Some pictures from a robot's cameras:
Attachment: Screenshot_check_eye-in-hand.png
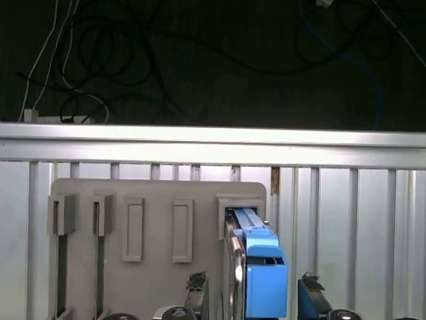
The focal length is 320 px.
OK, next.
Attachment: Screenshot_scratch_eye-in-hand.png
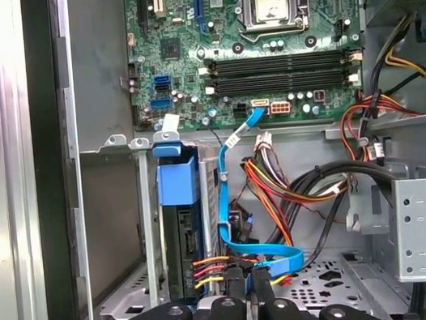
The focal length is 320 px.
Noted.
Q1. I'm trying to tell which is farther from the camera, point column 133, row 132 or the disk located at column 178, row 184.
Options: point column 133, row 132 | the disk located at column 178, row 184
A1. point column 133, row 132

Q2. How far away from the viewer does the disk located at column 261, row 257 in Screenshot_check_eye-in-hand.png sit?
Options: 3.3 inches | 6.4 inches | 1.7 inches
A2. 6.4 inches

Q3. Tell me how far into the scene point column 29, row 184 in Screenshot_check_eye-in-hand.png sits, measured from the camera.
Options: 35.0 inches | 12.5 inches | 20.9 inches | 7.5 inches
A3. 12.5 inches

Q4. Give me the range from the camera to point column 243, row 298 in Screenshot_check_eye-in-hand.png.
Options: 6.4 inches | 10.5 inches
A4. 6.4 inches

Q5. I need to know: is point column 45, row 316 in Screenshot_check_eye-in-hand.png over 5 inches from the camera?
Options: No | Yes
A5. Yes

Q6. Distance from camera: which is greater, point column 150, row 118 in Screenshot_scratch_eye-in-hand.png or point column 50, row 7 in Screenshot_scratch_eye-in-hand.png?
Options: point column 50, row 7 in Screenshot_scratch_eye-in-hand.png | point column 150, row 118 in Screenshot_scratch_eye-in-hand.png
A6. point column 150, row 118 in Screenshot_scratch_eye-in-hand.png

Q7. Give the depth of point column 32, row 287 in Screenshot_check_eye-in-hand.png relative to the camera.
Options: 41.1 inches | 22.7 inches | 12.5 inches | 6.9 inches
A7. 12.5 inches

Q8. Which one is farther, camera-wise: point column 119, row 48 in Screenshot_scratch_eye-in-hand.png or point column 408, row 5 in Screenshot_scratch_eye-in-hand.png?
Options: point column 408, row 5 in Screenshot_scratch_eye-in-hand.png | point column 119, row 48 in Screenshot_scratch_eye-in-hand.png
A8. point column 119, row 48 in Screenshot_scratch_eye-in-hand.png

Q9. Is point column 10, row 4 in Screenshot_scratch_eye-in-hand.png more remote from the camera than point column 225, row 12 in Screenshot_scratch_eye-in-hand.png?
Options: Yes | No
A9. Yes

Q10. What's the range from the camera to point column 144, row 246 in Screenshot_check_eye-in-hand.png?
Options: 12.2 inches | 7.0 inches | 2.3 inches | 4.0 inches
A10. 12.2 inches

